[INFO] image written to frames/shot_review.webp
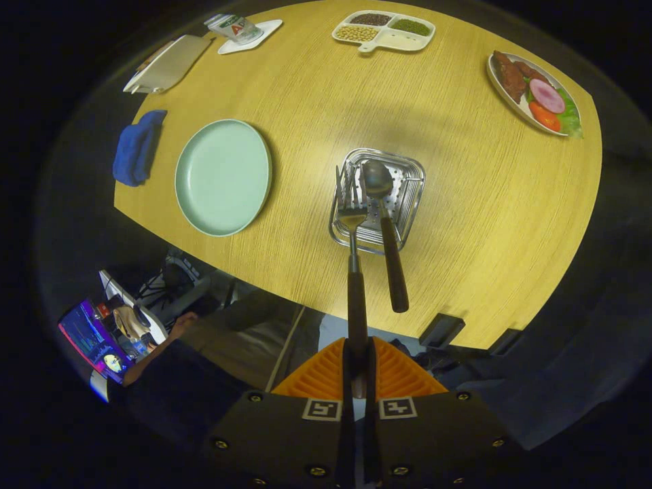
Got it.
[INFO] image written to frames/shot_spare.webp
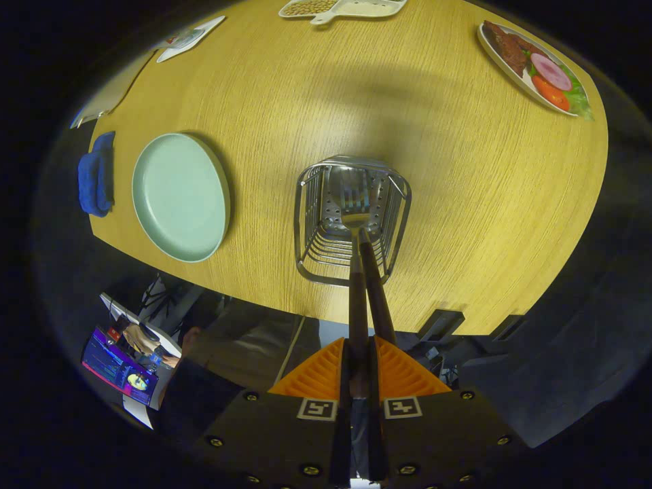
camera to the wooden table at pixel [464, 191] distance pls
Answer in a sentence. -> The wooden table at pixel [464, 191] is at a depth of 209 mm.
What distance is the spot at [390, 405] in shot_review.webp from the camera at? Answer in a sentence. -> The image puts the spot at [390, 405] in shot_review.webp at a depth of 59 mm.
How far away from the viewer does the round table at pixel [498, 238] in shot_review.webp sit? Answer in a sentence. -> The distance between the camera and the round table at pixel [498, 238] in shot_review.webp comes out to 253 mm.
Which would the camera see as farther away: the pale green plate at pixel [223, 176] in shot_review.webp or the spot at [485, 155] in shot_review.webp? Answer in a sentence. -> Measured from the camera, the farther of the pale green plate at pixel [223, 176] in shot_review.webp and the spot at [485, 155] in shot_review.webp is the pale green plate at pixel [223, 176] in shot_review.webp.
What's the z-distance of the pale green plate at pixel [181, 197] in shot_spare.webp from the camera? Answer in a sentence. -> The camera is separated from the pale green plate at pixel [181, 197] in shot_spare.webp by 269 mm.
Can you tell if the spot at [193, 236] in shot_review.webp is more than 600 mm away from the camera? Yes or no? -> No.
